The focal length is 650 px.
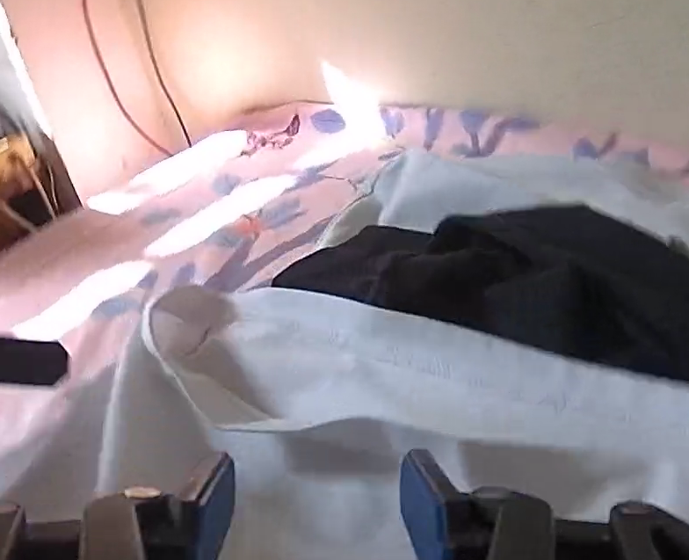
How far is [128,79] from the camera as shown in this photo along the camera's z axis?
669mm

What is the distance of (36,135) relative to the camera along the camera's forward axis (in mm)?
702

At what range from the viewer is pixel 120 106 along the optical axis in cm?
71.3

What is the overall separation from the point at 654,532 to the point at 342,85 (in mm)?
422

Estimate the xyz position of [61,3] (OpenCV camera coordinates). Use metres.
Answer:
(-0.324, -0.326, 0.672)

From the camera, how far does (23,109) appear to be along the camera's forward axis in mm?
682

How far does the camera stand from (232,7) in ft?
1.638

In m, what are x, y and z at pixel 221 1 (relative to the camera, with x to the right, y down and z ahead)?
(-0.099, -0.230, 0.503)

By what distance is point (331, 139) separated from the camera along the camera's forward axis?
1.640ft

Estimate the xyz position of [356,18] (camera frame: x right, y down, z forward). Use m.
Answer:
(0.008, -0.174, 0.416)

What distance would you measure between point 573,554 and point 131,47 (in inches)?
26.40

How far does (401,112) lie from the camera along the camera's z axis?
43.4cm

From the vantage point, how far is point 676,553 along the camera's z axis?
0.074 meters

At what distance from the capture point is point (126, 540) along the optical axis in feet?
0.253
